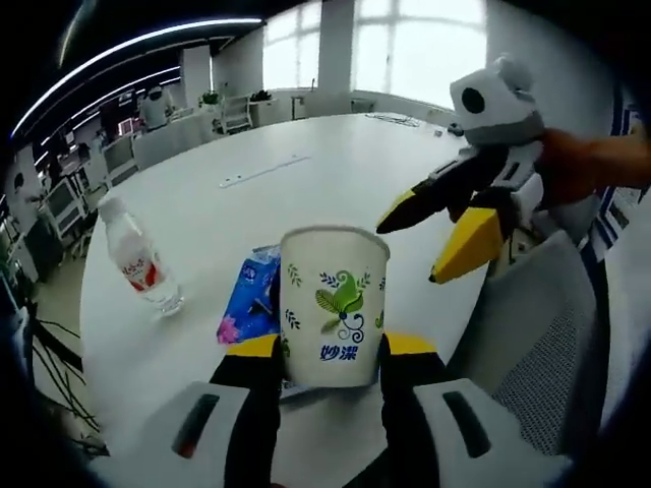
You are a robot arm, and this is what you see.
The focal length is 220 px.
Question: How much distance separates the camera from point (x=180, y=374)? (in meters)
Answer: Depth: 0.17 meters.

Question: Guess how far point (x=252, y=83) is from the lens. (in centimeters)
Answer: Somewhere near 367 centimeters.

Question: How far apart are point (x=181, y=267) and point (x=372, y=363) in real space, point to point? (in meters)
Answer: ~0.33 meters

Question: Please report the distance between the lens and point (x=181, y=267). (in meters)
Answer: Around 0.29 meters.

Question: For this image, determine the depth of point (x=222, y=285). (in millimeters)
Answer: Its depth is about 269 millimeters.

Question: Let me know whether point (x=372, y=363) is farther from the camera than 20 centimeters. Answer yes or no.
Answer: No

